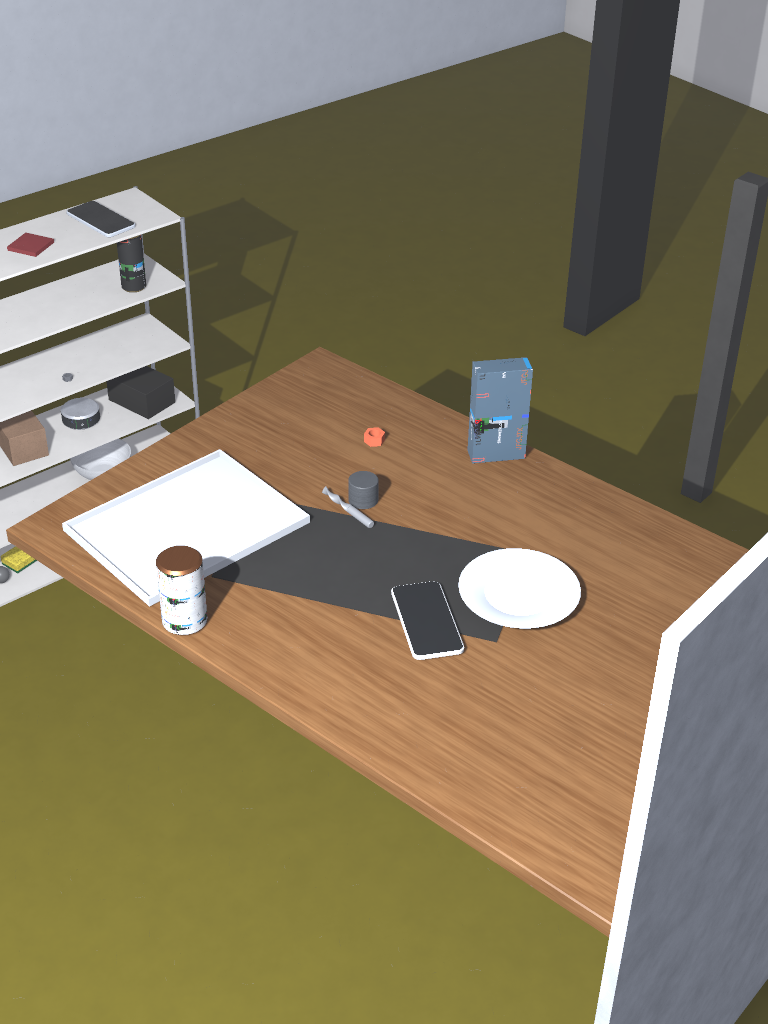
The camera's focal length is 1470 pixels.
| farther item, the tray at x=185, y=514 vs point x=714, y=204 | point x=714, y=204 |
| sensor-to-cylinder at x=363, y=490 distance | 2.4 meters |
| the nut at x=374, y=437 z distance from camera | 2.5 meters |
